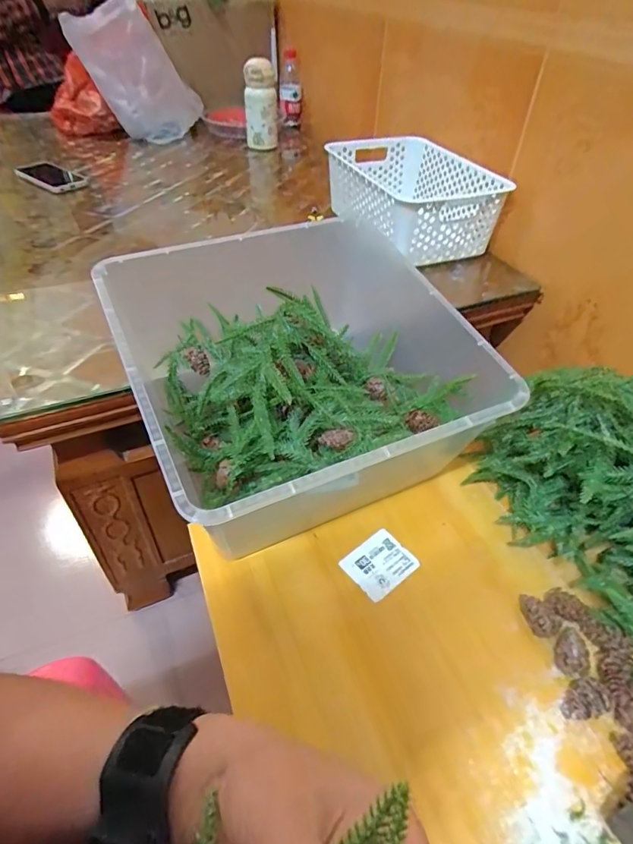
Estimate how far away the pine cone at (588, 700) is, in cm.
34.3
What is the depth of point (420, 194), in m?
0.788
